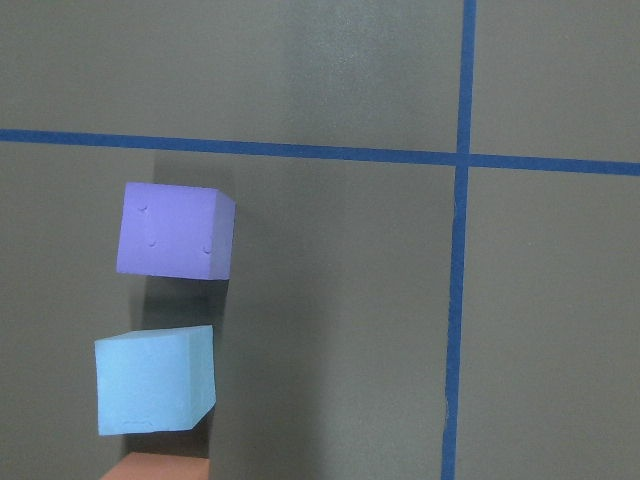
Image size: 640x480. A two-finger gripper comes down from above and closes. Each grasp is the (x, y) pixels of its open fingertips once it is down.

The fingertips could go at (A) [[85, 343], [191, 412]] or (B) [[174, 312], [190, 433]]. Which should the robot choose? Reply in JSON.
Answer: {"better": "B", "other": "finger_hits_object"}

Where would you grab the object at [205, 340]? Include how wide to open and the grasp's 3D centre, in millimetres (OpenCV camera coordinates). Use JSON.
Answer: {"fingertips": [[159, 313], [165, 437]], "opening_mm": 86, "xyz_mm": [-111, 95, 323]}

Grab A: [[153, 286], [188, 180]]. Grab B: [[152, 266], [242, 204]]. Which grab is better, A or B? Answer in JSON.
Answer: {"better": "A", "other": "finger_hits_object"}

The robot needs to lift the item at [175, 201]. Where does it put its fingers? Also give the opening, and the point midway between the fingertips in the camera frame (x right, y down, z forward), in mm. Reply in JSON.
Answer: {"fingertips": [[160, 292], [199, 174]], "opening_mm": 89, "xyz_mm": [-100, -4, 331]}

